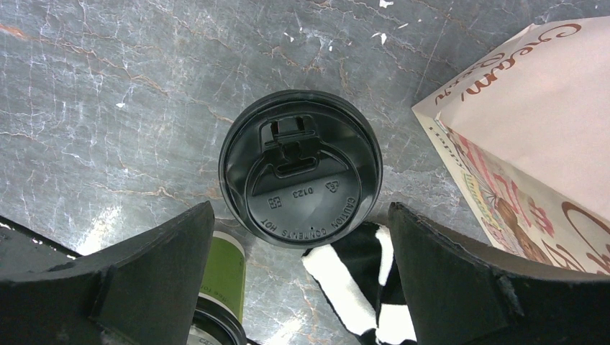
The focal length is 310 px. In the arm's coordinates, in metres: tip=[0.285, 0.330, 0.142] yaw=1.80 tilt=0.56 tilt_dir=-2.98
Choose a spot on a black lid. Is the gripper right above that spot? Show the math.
Black lid: pixel (301, 167)
Spot straight below the gripper: (299, 198)
Error right in the image ≈ 0.001 m
Error up in the image ≈ 0.018 m
Image right, in the arm's axes = (cos(yaw), sin(yaw)) = (cos(1.80), sin(1.80)) = (-0.227, 0.974)
Image up, in the arm's axes = (-sin(yaw), cos(yaw)) = (-0.974, -0.227)
Move = error right × image right + error up × image up = 0.001 × (-0.227, 0.974) + 0.018 × (-0.974, -0.227) = (-0.018, -0.003) m
New position = tip + move = (0.285, 0.330) + (-0.018, -0.003) = (0.267, 0.327) m
Length of the move = √((-0.018)² + (-0.003)²) = 0.018 m
Lined up (within 0.02 m)? 0.018 < 0.02, so yes
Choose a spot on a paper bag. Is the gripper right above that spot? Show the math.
Paper bag: pixel (515, 118)
Spot straight below the gripper: (299, 198)
Error right in the image ≈ 0.113 m
Error up in the image ≈ 0.039 m
Image right, in the arm's axes = (cos(yaw), sin(yaw)) = (cos(1.80), sin(1.80)) = (-0.227, 0.974)
Image up, in the arm's axes = (-sin(yaw), cos(yaw)) = (-0.974, -0.227)
Move = error right × image right + error up × image up = 0.113 × (-0.227, 0.974) + 0.039 × (-0.974, -0.227) = (-0.064, 0.101) m
New position = tip + move = (0.285, 0.330) + (-0.064, 0.101) = (0.221, 0.431) m
Length of the move = √((-0.064)² + 0.101²) = 0.120 m
Lined up (within 0.02 m)? 0.120 ≥ 0.02, so no
